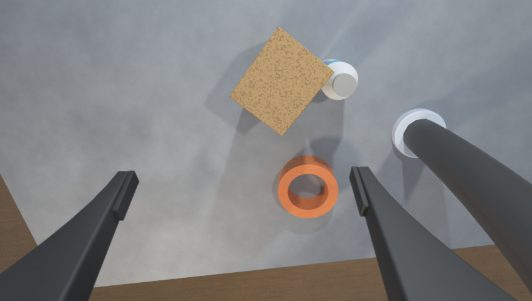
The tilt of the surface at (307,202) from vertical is 0 degrees.
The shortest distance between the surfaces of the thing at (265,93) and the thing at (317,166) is 11 cm.
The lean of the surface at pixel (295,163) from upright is 0 degrees.
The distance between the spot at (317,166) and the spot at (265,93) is 25 cm.
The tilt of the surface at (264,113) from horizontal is 0 degrees.
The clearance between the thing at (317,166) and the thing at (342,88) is 13 cm.
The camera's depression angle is 70 degrees.
